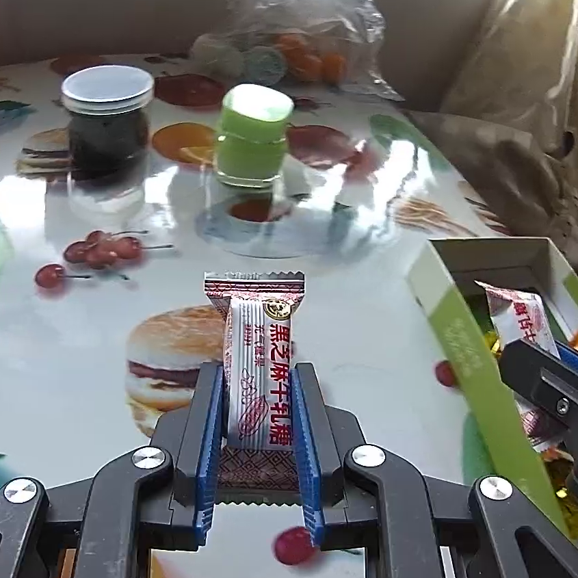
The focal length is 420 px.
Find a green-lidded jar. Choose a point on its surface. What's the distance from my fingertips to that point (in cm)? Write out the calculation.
Where the fingertips would meet: at (251, 379), depth ≈ 13.1 cm
Green-lidded jar: at (249, 154), depth ≈ 29.3 cm
Ahead = object depth − fingertip depth = 29.3 − 13.1 = 16.2 cm
Right of the fingertips ≈ -0.2 cm
Down from the fingertips ≈ -11.7 cm
Distance = √(ahead² + right² + down²) = √(16.2² + (-0.2)² + (-11.7)²) = 20.0 cm
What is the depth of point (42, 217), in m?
0.259
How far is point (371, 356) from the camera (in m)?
0.236
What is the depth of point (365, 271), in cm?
28.1
